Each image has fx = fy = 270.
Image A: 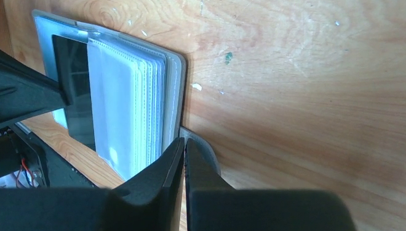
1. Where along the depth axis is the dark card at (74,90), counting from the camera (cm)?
19.2
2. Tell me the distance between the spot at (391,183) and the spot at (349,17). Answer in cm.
5.8
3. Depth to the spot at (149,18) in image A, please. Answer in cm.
14.4
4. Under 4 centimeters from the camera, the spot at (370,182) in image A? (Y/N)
N
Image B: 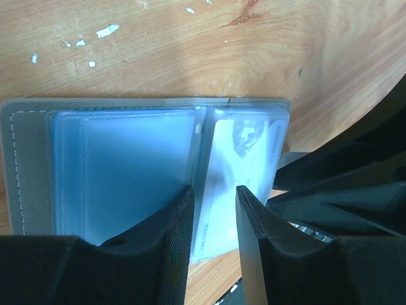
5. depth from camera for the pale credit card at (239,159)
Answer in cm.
15.5
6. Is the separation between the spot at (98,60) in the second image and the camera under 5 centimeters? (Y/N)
N
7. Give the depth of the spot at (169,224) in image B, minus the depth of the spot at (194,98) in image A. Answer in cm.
-5.1
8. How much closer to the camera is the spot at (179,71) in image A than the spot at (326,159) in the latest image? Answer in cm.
4.2
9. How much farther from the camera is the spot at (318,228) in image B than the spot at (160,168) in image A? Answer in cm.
7.2
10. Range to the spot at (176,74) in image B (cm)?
12.6
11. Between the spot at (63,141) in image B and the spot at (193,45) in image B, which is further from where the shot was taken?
spot at (193,45) in image B
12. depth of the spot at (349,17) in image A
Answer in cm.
8.5
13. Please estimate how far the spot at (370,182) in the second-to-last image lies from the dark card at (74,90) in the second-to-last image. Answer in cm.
18.8
